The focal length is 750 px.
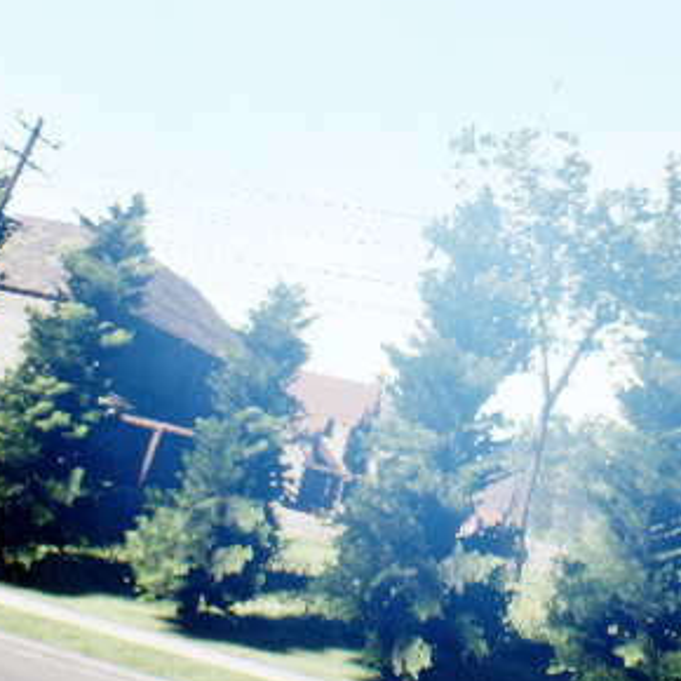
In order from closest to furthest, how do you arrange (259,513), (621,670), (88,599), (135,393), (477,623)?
(621,670)
(477,623)
(259,513)
(88,599)
(135,393)

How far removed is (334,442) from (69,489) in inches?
1794

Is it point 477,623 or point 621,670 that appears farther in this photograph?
point 477,623

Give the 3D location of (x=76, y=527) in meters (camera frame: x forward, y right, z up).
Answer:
(22.52, -6.73, -4.64)

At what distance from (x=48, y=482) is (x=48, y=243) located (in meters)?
17.8

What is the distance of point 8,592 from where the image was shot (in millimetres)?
20619

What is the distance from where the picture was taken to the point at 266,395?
22.0 meters

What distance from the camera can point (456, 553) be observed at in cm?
1828

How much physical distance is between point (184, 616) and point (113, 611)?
5.59 ft

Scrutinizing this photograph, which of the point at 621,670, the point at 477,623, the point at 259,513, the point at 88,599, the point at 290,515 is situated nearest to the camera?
the point at 621,670

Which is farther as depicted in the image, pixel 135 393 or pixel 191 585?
pixel 135 393

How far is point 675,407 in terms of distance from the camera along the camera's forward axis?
1862cm

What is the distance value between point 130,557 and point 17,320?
11.5m

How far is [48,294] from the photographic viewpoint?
3222 cm

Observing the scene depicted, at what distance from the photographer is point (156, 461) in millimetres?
37072

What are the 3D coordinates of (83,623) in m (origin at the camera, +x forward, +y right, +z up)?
(19.14, -5.43, -5.97)

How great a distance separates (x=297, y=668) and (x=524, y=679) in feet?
22.0

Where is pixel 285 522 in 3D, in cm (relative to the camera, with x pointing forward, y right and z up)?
(3815, -219, -811)

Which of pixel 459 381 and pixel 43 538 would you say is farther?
pixel 43 538

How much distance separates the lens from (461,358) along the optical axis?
1954 cm

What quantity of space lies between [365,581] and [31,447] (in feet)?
32.4

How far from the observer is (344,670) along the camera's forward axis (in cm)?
2011

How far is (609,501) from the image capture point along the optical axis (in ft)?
61.6
